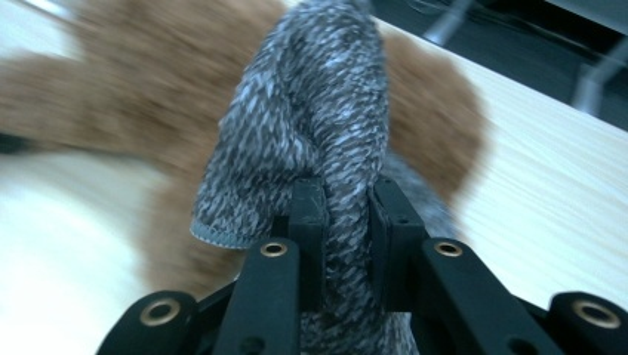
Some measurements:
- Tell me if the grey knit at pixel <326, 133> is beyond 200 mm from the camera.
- no
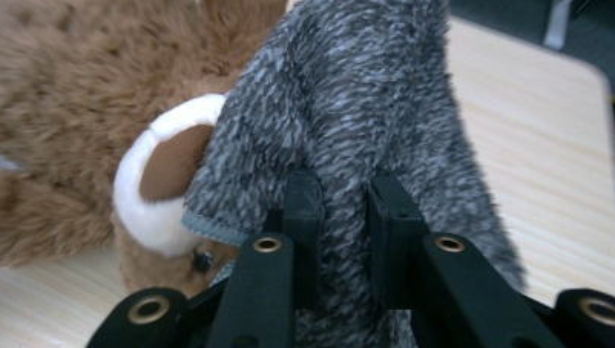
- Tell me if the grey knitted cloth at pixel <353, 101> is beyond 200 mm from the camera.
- no
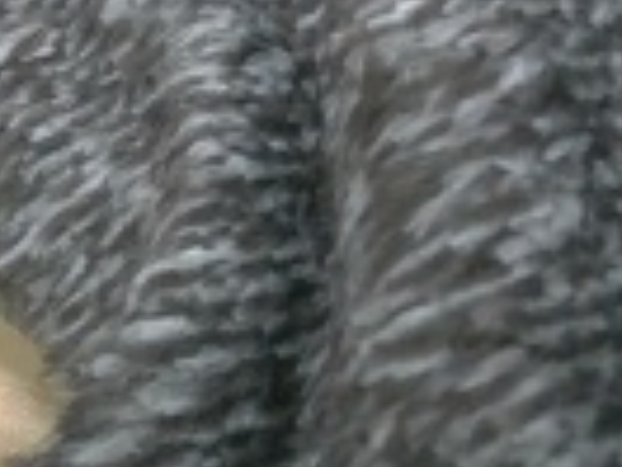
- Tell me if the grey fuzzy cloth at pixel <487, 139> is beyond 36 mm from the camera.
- yes
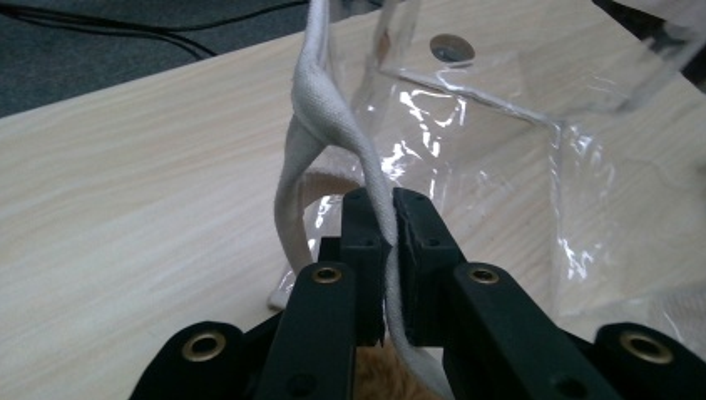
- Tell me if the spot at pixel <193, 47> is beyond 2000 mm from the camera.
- no
